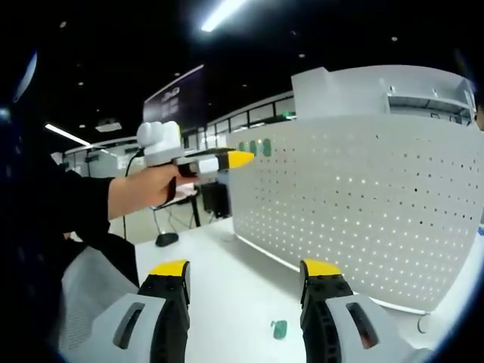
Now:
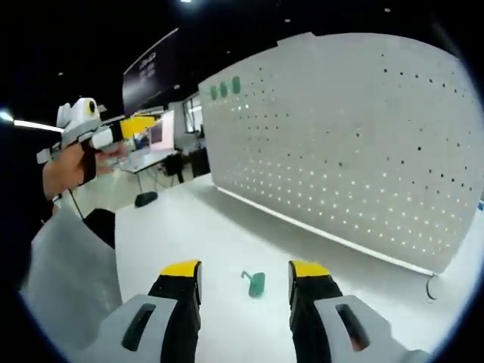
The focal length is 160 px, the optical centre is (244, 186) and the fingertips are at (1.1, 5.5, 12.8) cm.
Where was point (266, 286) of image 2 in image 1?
[288, 331]
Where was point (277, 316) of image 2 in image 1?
[296, 350]
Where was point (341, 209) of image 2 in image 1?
[344, 256]
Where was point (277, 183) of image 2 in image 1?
[291, 232]
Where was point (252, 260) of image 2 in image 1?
[273, 308]
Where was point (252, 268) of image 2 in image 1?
[276, 316]
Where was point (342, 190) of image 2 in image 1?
[347, 242]
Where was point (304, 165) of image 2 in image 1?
[315, 219]
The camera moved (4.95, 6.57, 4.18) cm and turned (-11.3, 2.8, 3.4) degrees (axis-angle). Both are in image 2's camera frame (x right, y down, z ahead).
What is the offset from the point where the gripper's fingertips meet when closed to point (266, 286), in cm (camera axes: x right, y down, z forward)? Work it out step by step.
In image 1: (288, 331)
Lens distortion: too large to triangulate
Estimated depth ≈ 20.6 cm
Right of the camera ≈ 3.3 cm
Down from the camera ≈ 15.0 cm
Offset = (right, down, depth) - fingertips = (3.3, 15.0, 20.6) - (1.1, 5.5, 12.8) = (2.2, 9.5, 7.8) cm
Between the fingers? no
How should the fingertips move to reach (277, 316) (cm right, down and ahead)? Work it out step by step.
In image 1: (296, 350)
Lens distortion: too large to triangulate
Estimated depth ≈ 15.6 cm
Right of the camera ≈ 4.3 cm
Down from the camera ≈ 17.0 cm
Offset = (right, down, depth) - fingertips = (4.3, 17.0, 15.6) - (1.1, 5.5, 12.8) = (3.2, 11.5, 2.8) cm
Between the fingers? no
